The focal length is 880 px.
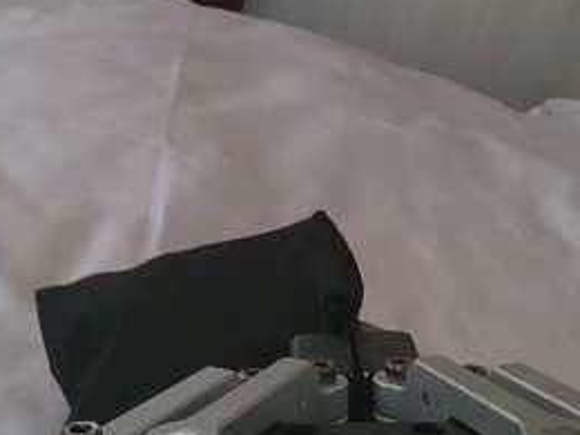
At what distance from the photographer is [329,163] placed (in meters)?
0.782

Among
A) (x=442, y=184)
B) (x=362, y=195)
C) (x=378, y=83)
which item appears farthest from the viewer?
(x=378, y=83)

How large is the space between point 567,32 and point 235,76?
2.922m

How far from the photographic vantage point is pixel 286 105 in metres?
0.910

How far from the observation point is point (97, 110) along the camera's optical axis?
27.85 inches

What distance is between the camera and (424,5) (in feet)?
11.257

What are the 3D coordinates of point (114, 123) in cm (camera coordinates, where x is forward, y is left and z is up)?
(69.1, 13.7, 7.4)

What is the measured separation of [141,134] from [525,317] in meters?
0.315

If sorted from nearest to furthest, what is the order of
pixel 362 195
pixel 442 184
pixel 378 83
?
1. pixel 362 195
2. pixel 442 184
3. pixel 378 83

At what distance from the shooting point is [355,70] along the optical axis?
120.6 cm

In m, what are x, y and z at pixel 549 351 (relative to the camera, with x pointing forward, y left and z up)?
(0.582, -0.170, -0.087)

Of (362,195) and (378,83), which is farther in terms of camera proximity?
(378,83)

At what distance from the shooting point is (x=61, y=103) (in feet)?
2.313

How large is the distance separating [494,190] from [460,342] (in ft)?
1.207

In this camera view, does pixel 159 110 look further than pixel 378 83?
No

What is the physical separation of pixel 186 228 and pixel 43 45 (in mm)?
368

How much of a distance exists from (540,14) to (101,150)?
125.26 inches

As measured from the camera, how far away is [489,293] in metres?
0.634

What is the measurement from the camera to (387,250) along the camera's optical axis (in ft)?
2.132

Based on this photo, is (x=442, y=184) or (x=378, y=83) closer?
(x=442, y=184)

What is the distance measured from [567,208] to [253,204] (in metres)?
0.395

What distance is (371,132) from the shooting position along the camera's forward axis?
0.919 meters

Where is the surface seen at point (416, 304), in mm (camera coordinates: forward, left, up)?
(579, -82, -56)
